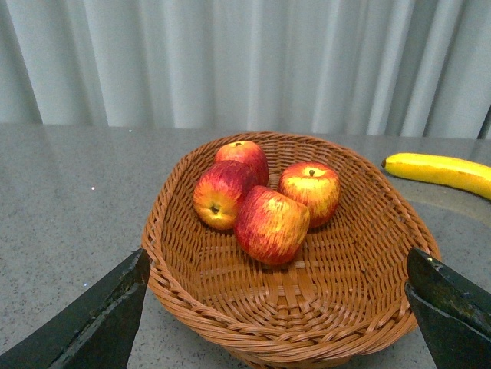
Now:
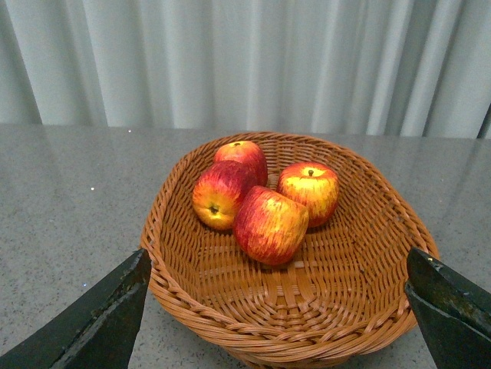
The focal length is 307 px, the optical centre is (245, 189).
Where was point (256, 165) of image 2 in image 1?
[257, 165]
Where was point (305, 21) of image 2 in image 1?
[306, 22]
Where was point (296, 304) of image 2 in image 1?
[297, 304]
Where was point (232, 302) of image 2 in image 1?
[233, 302]
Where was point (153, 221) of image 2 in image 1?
[154, 220]
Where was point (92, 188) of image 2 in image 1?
[92, 188]
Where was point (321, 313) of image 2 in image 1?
[322, 313]
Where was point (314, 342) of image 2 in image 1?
[316, 342]
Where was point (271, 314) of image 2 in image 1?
[272, 314]
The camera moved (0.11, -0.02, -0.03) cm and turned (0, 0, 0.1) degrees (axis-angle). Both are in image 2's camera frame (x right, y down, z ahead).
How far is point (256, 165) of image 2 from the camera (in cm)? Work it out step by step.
Match in image 1: (257, 165)
Lens distortion: small
Without the rotation = (257, 165) rotated by (0, 0, -0.1) degrees = (257, 165)
Disparity in x = 257 − 256 = 1 px, too small to triangulate
Depth ≈ 36.4 cm
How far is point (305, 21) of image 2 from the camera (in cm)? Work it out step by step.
Match in image 1: (306, 22)
Lens distortion: small
Without the rotation = (306, 22) rotated by (0, 0, -0.1) degrees = (306, 22)
Disparity in x = 306 − 305 = 1 px, too small to triangulate
Depth ≈ 58.4 cm
